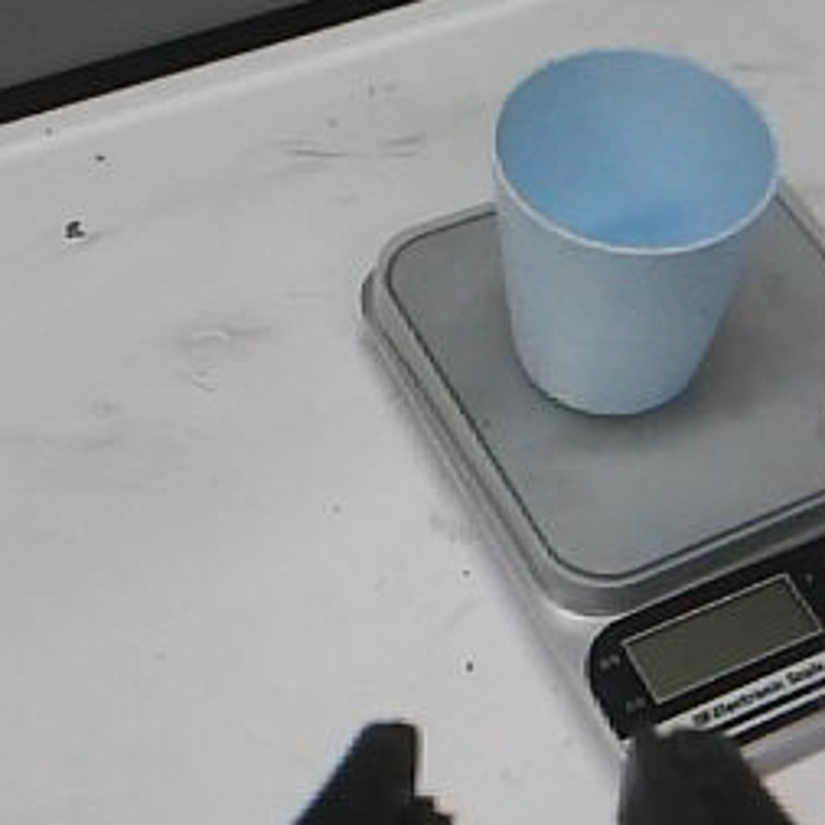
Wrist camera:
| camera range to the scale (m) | 0.45 |
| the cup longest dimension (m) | 0.10 |
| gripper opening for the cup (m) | 0.06 |
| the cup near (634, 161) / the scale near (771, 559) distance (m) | 0.12 |
